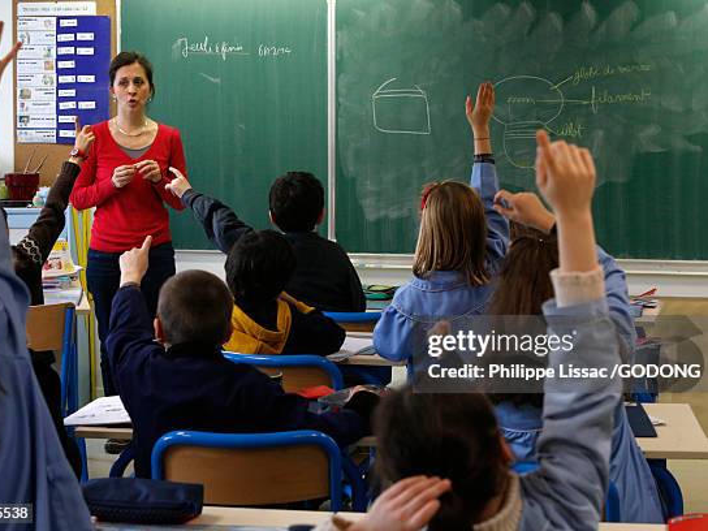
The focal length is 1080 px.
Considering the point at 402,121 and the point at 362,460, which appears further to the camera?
the point at 402,121

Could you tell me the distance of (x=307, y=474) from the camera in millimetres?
2450

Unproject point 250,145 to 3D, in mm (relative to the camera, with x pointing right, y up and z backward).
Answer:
(-582, 677, -6083)

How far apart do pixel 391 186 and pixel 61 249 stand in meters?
1.81

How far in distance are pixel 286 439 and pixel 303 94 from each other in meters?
3.87

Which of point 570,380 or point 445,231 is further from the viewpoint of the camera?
point 445,231

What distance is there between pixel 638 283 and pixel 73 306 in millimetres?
3010

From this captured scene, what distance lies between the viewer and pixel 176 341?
2517 mm

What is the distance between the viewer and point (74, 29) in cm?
635

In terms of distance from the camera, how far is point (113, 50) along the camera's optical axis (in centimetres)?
630

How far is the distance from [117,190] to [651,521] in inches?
116

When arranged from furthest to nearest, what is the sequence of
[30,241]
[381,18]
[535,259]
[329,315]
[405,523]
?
[381,18], [329,315], [30,241], [535,259], [405,523]

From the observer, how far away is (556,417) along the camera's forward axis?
57.5 inches

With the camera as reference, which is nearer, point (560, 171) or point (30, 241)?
point (560, 171)

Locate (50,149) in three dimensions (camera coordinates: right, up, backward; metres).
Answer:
(-1.84, 0.71, -6.53)

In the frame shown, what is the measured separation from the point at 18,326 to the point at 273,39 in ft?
15.3

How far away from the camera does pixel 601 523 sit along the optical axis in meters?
2.01

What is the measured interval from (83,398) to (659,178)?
3.25 metres

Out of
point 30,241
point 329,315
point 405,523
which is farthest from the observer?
point 329,315

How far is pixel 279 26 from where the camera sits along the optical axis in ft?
19.6

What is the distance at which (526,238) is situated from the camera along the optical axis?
2419 mm

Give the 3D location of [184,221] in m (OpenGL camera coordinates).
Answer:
(-0.97, 0.25, -6.20)

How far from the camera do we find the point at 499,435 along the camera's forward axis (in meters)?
1.36
